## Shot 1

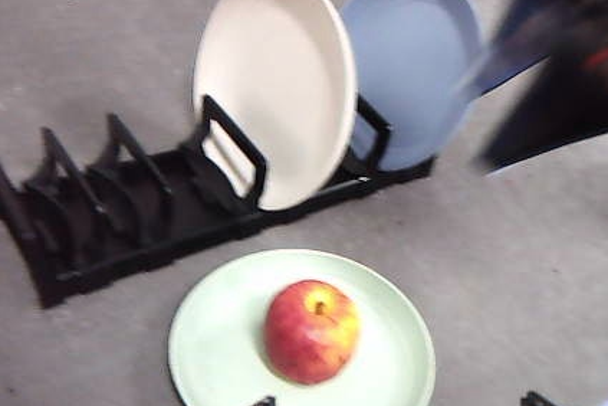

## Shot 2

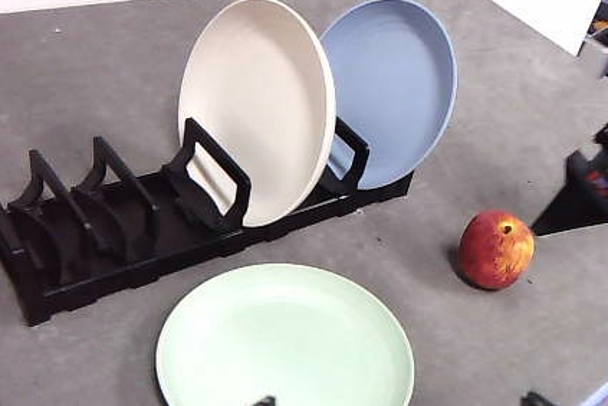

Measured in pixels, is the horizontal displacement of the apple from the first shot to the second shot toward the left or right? Right
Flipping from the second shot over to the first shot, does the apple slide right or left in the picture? Left
